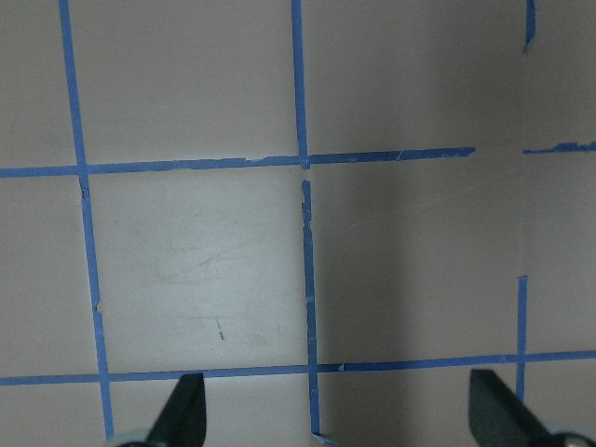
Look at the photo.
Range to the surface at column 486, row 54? About 45.1 cm
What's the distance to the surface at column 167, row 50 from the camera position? About 44.8 cm
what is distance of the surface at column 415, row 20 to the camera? About 44.6 cm
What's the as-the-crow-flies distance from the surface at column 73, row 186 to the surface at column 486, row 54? About 46.3 cm
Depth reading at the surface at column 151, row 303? About 48.7 cm
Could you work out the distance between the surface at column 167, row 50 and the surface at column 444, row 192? About 33.1 cm
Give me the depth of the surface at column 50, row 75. About 45.1 cm
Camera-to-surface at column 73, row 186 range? About 46.8 cm
